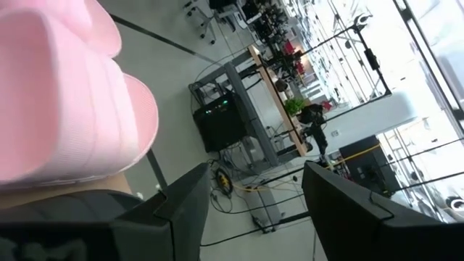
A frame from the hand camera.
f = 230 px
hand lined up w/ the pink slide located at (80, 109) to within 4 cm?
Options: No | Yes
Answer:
No
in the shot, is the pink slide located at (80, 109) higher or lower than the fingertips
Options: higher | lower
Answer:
higher
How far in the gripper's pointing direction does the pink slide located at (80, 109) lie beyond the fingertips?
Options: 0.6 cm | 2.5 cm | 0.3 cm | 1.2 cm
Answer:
2.5 cm
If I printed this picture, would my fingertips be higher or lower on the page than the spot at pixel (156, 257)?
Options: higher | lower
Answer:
higher
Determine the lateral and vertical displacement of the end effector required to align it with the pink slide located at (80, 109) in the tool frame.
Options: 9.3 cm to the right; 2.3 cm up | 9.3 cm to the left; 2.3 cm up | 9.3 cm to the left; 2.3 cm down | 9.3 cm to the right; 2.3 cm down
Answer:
9.3 cm to the left; 2.3 cm up
